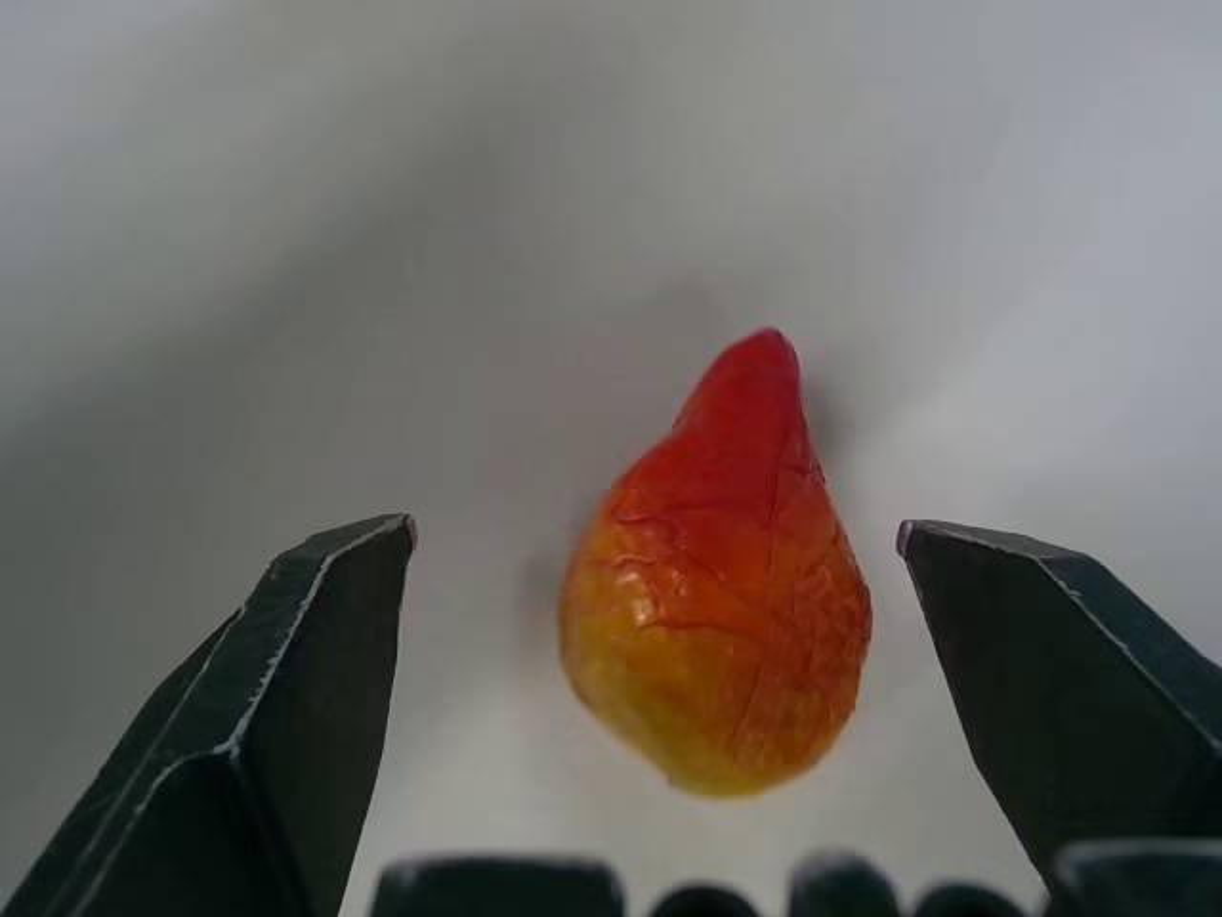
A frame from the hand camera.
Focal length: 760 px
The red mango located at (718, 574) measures 44 mm across.
